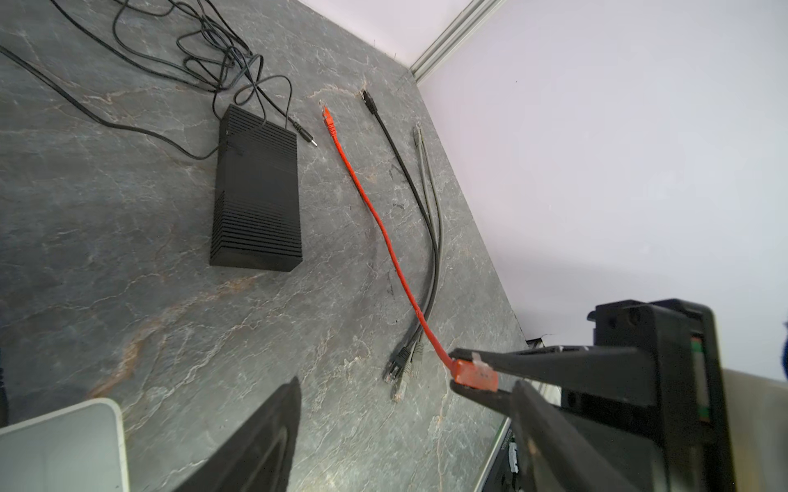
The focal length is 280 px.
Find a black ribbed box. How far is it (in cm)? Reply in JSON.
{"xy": [255, 240], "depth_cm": 22.8}
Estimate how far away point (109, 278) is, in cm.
17.8
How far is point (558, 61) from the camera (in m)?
0.582
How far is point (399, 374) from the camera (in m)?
0.310
